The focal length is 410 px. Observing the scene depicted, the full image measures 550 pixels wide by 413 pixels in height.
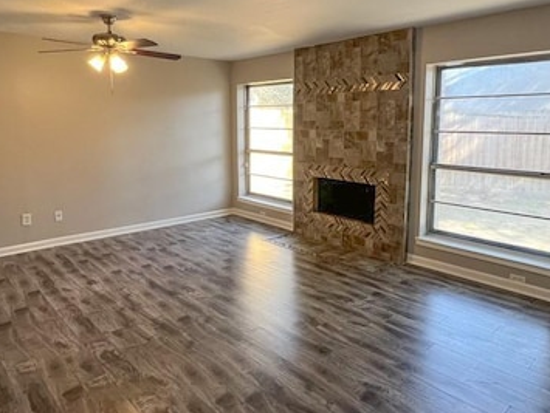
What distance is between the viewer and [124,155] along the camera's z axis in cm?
558

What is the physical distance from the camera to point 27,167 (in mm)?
4801

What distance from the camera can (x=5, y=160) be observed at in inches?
183

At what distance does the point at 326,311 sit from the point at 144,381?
1.50 m

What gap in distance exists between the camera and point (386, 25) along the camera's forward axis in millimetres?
4058

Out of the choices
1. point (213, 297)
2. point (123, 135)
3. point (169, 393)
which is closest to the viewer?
point (169, 393)

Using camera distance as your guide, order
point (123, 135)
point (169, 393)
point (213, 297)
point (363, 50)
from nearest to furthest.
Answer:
point (169, 393) → point (213, 297) → point (363, 50) → point (123, 135)

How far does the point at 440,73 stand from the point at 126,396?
157 inches

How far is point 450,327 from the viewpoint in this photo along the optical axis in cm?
320

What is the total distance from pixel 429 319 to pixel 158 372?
2051mm

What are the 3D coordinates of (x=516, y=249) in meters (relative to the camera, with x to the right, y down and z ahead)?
(2.30, 0.39, 3.92)

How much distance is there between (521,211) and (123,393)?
3.61 meters

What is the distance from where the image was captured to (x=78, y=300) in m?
3.69

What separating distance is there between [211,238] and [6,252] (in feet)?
7.75

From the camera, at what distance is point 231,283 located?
403cm

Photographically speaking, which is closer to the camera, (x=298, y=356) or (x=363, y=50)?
(x=298, y=356)

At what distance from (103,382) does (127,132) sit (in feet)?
12.3

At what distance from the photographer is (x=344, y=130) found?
4910 millimetres

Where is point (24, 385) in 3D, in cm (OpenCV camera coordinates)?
(-149, 105, 256)

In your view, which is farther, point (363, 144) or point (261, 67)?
point (261, 67)

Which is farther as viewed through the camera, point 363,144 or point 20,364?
point 363,144

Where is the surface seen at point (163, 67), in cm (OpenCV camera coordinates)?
(-159, -202, 568)

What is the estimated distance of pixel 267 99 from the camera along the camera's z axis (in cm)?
631
